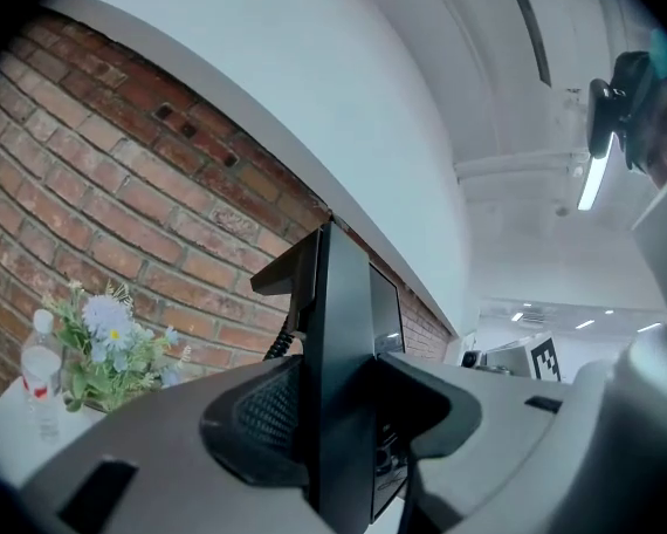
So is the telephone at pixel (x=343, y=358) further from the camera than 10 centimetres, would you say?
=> no
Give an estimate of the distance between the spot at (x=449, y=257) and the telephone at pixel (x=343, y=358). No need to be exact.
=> around 145 centimetres
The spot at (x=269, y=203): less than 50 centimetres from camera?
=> yes
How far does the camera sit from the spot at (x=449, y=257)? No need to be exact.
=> around 122 centimetres
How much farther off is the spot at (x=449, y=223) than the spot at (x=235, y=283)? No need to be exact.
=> around 82 centimetres
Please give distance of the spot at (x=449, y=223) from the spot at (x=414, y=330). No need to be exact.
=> around 86 centimetres
